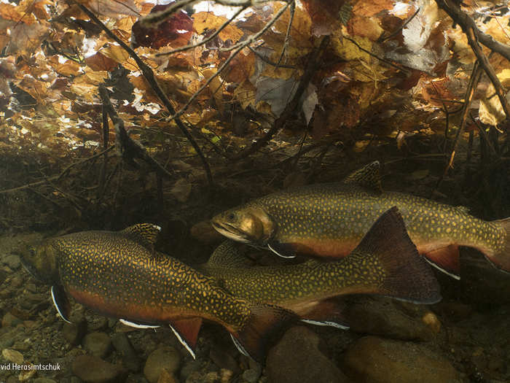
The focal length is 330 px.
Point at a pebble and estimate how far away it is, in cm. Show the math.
Location: (395, 362)
Edges: (344, 357), (455, 370)
Size in the image = √((455 − 344)² + (370 − 357)²) = 112 px
Physical size ≈ 12.3 cm
Distance from the camera = focal length × physical size / size in the image = 330 × 12.3 / 112 = 36.2 cm
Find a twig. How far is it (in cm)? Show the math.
Location: (154, 87)
Edges: (79, 3), (213, 185)
Size in the image = √((213 − 79)² + (185 − 3)²) = 226 px
Physical size ≈ 31.3 cm
Distance from the camera = focal length × physical size / size in the image = 330 × 31.3 / 226 = 45.7 cm
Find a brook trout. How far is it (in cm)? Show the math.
Location: (148, 287)
Edges: (34, 249), (277, 330)
Size in the image = √((277 − 34)² + (330 − 249)²) = 256 px
Physical size ≈ 32.8 cm
Distance from the camera = focal length × physical size / size in the image = 330 × 32.8 / 256 = 42.3 cm
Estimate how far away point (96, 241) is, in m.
0.47
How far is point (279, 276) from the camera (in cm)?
40.9
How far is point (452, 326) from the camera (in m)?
0.43
